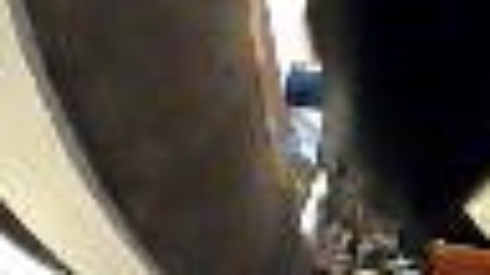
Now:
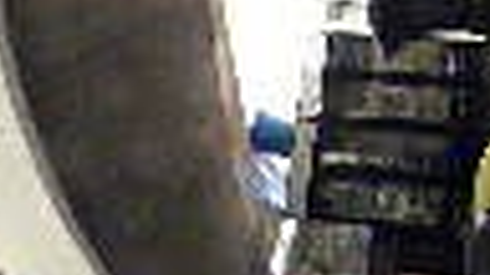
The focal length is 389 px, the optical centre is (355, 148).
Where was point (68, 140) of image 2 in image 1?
[88, 91]
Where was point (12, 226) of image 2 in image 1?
[34, 181]
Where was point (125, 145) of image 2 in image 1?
[150, 97]
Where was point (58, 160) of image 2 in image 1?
[77, 113]
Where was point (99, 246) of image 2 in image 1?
[122, 202]
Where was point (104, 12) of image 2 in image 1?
out of view
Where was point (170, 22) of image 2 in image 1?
out of view
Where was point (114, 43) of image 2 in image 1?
out of view
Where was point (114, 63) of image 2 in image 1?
[138, 11]
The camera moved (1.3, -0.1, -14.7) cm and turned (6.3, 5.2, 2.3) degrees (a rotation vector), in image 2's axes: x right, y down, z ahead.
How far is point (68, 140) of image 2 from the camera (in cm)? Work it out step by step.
Same point in image 1: (88, 91)
Lens distortion: too large to triangulate
Estimated depth ≈ 153.2 cm
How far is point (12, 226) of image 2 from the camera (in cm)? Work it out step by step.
Same point in image 1: (34, 181)
Lens distortion: too large to triangulate
Estimated depth ≈ 170.6 cm
